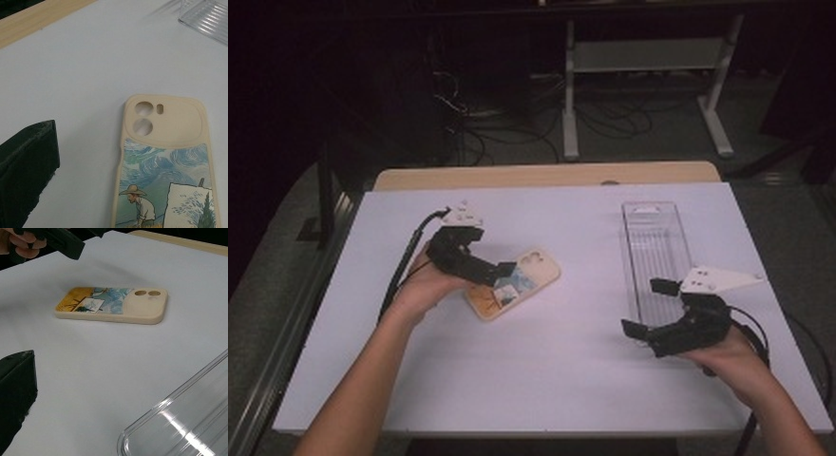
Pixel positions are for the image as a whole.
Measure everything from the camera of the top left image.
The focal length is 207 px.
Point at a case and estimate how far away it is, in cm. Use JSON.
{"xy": [165, 166], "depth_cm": 18.1}
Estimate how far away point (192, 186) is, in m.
0.173
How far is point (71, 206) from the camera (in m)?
0.165
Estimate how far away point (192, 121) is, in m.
0.209
